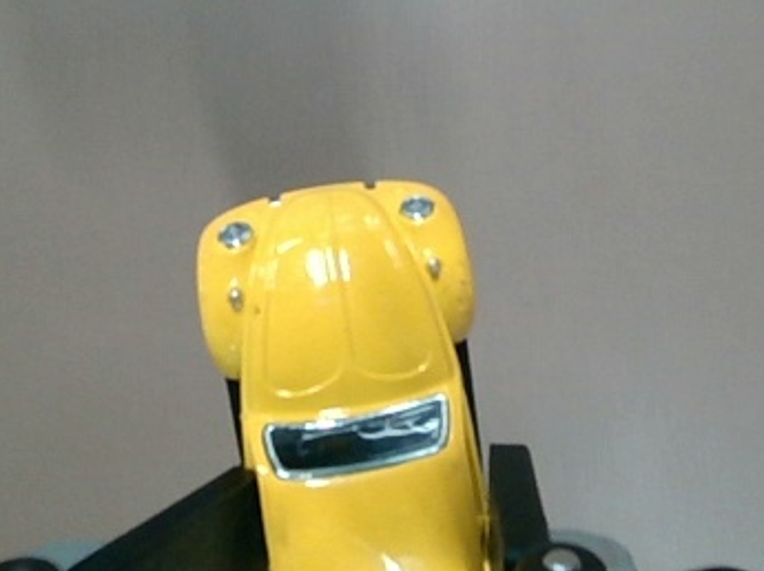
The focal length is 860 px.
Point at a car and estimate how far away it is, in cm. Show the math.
Position in the image: (335, 286)
Endpoints: (244, 464), (477, 438)
Span in pixels = √((477 - 244)² + (464 - 438)²) = 234 px
Physical span ≈ 3.9 cm
Depth = focal length × physical span / span in pixels = 860 × 3.9 / 234 = 14.3 cm
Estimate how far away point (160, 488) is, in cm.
30.1
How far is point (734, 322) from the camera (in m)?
0.293
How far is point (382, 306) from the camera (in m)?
0.139
